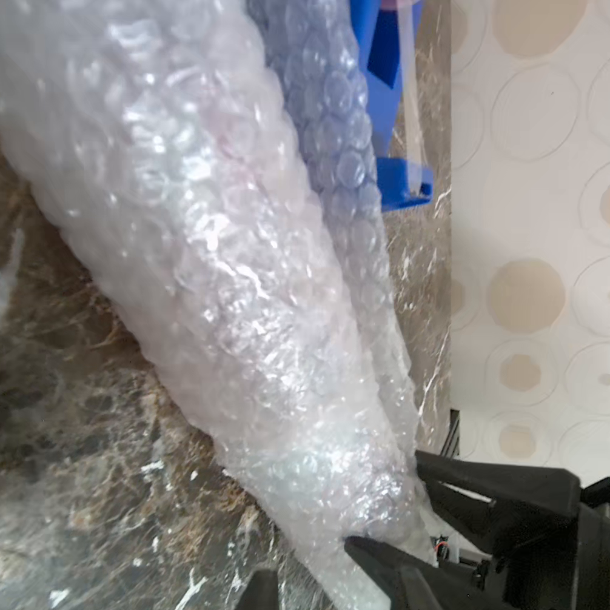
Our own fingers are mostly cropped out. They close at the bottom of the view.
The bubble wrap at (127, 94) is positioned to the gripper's left.
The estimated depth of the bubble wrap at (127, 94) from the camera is 2.8 in.
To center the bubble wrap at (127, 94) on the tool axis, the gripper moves 1.4 in to the left and 3.7 in up.
